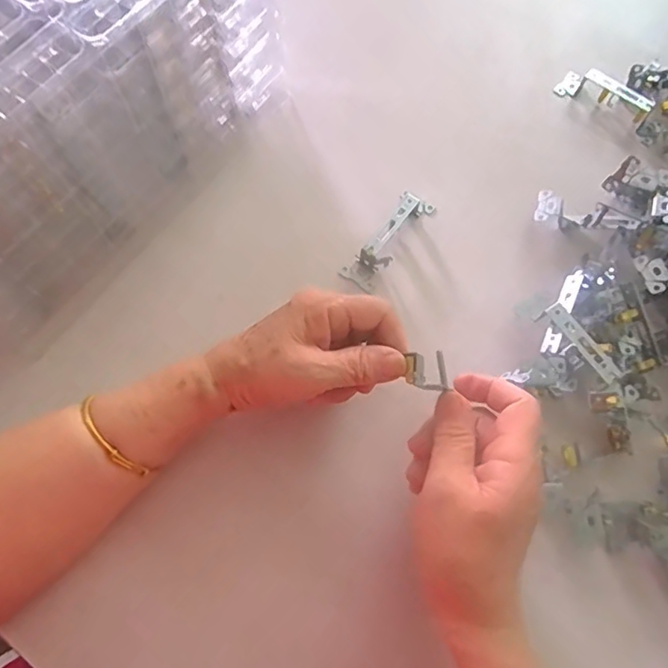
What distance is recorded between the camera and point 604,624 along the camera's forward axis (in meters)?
0.345

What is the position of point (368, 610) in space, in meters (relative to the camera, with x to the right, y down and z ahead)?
(0.023, 0.185, 0.348)

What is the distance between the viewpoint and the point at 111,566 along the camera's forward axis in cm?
35.4

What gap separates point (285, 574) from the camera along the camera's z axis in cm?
36.1

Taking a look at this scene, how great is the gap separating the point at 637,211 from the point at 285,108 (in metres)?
0.330

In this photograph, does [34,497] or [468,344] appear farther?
[468,344]

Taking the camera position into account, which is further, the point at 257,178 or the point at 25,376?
the point at 257,178

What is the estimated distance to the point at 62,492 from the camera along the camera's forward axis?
12.32 inches

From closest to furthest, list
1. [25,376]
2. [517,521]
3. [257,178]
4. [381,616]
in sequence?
[517,521]
[381,616]
[25,376]
[257,178]

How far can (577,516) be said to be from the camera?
35.2 cm

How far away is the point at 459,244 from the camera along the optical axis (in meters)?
0.460

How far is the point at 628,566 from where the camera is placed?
35.3 centimetres

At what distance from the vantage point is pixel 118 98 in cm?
33.4

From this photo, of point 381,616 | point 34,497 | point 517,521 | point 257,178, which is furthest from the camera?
point 257,178

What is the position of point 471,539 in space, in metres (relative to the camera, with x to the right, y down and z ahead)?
(0.073, 0.109, 0.278)

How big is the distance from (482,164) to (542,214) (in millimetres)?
79

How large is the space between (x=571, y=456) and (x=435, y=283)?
170mm

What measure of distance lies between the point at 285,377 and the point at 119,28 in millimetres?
237

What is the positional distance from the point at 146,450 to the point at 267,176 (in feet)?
0.880

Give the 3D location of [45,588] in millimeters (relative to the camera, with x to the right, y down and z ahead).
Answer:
(-187, 165, 339)

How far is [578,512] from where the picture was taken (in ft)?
1.154

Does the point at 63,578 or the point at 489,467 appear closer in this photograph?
the point at 489,467

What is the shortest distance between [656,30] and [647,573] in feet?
1.783
